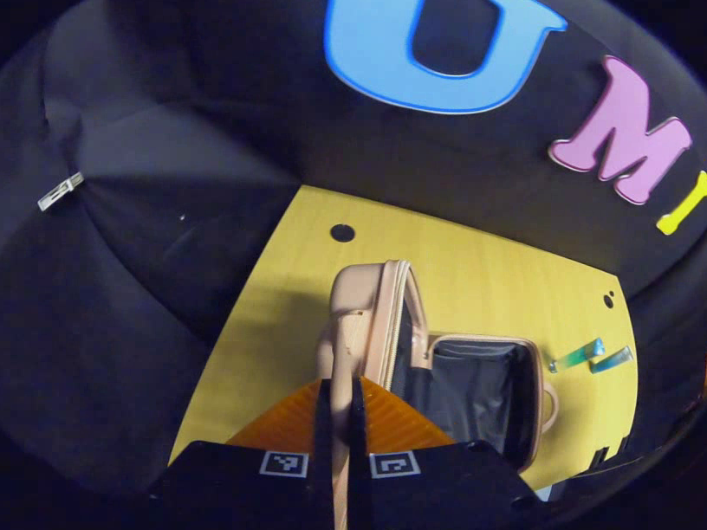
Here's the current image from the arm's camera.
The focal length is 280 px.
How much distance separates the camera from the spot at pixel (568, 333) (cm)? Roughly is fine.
53 cm

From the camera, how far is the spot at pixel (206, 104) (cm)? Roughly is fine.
38 cm

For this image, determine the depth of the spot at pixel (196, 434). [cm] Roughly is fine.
30 cm

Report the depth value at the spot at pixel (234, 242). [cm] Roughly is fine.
69 cm

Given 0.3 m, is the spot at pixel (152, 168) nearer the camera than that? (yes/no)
No

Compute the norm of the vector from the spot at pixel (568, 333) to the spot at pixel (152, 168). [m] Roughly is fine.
1.05 m

